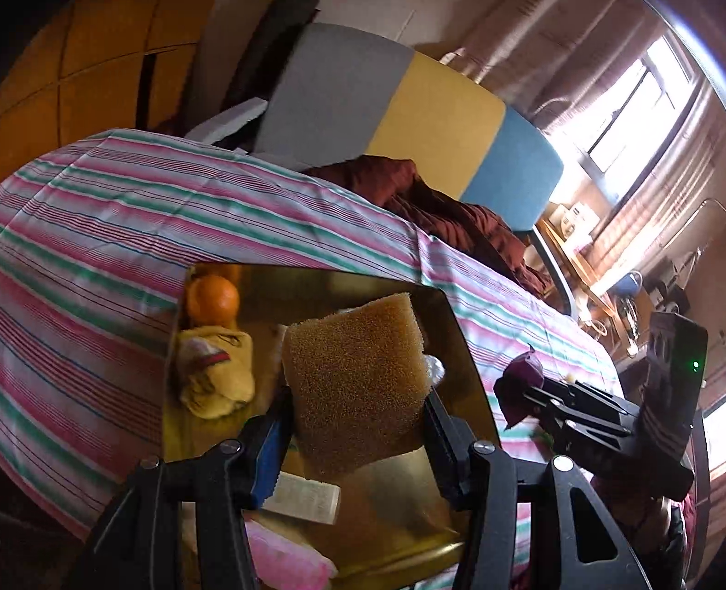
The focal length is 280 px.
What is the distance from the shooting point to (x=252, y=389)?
0.197 meters

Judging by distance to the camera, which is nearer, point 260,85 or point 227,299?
point 227,299

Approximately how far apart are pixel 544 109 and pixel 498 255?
2.649 feet

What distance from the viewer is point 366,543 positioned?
16.7cm

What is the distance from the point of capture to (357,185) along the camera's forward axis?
0.547m

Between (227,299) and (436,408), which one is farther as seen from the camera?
(227,299)

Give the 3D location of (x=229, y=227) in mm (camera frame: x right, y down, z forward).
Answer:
(-167, -88, 321)

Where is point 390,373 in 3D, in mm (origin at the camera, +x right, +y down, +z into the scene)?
(11, 30, 104)

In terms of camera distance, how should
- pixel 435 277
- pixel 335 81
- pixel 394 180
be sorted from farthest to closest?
pixel 335 81
pixel 394 180
pixel 435 277

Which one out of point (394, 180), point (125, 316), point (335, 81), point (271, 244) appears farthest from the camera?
point (335, 81)

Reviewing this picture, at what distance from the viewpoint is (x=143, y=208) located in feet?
0.921

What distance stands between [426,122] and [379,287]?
2.566 ft

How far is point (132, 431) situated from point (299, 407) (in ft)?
0.583

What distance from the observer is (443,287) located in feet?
1.394

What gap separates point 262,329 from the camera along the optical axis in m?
0.255

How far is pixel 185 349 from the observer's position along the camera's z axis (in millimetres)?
169

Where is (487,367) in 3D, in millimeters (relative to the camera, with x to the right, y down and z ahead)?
(171, 96, 352)

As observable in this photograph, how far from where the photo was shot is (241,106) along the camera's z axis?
0.644 m

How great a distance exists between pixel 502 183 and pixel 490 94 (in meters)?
0.350

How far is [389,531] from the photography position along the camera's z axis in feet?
0.590

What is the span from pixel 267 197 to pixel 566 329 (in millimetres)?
730

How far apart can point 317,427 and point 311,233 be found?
0.307 meters

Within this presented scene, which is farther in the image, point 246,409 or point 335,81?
point 335,81
